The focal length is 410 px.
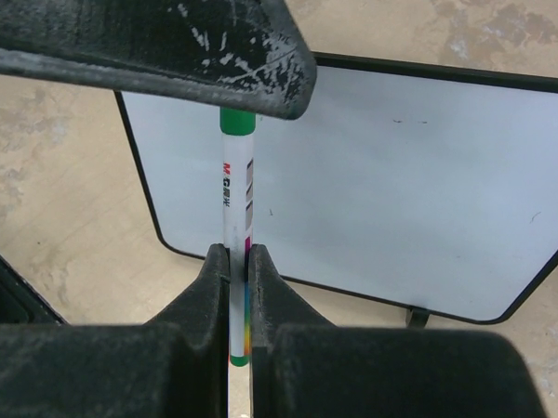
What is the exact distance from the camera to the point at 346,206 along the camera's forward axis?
11.11 inches

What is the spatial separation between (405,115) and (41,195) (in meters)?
0.39

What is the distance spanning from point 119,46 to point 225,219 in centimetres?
7.4

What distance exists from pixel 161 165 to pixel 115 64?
0.776ft

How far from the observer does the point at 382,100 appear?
0.720 feet

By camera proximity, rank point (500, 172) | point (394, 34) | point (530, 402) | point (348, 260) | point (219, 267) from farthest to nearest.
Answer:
point (394, 34)
point (348, 260)
point (500, 172)
point (219, 267)
point (530, 402)

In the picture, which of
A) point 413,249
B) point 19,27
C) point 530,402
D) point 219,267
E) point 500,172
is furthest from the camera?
point 413,249

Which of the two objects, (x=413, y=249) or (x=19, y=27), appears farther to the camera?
(x=413, y=249)

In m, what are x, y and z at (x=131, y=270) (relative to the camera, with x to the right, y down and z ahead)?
(-0.152, 0.064, 0.404)

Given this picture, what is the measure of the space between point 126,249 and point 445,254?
29.7cm

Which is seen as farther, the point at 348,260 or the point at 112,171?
the point at 112,171

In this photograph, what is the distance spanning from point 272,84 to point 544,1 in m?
0.45

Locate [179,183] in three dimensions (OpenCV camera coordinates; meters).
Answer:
(-0.077, -0.020, 0.307)

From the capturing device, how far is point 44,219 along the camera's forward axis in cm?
42.2

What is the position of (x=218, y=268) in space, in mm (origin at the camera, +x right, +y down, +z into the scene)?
(-17, 17, 114)

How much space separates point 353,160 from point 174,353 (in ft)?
0.76

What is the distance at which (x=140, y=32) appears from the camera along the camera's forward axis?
0.227ft

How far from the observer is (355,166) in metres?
0.26

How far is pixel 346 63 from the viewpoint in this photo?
0.21 meters

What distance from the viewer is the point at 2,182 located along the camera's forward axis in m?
0.43

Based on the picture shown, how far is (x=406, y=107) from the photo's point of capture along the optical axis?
0.718 ft

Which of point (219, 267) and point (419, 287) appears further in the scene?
point (419, 287)

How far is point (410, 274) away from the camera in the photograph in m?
0.32
